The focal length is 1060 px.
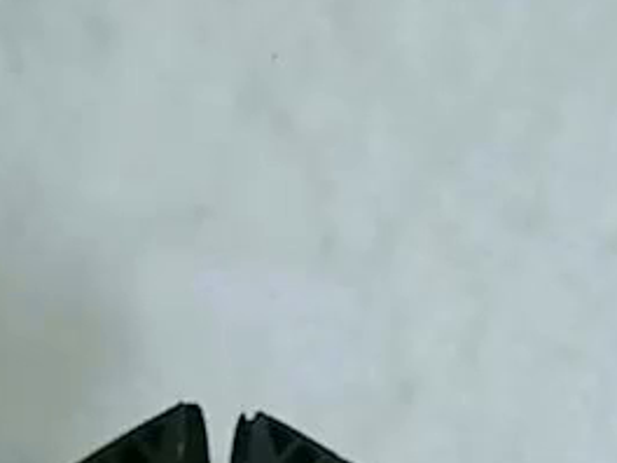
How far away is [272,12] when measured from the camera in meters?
0.17

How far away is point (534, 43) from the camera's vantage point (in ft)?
0.64

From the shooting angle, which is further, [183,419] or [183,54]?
[183,54]

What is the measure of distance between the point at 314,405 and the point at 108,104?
0.185 feet

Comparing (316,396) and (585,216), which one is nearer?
(316,396)

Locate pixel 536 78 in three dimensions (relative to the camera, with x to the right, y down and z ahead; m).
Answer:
(0.040, -0.027, 0.194)

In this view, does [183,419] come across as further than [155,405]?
No

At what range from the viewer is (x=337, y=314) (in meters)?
0.17

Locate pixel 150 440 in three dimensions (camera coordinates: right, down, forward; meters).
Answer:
(-0.019, 0.025, 0.125)

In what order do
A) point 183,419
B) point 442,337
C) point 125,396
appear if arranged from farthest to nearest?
point 442,337, point 125,396, point 183,419

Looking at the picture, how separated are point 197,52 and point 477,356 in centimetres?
6.9

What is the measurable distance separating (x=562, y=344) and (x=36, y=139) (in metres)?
0.10

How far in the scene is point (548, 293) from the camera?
0.19 meters

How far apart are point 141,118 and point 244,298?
32 millimetres

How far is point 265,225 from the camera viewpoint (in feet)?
0.55

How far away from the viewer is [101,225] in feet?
0.51

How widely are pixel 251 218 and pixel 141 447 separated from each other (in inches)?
2.09

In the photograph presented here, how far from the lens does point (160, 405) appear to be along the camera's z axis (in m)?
0.16

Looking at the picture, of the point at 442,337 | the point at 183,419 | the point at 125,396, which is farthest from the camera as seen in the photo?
the point at 442,337

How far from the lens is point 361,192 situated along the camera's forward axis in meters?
0.18

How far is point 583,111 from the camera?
0.20m

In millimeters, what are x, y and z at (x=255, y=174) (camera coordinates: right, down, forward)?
(-8, -9, 168)

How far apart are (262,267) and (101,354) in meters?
0.03
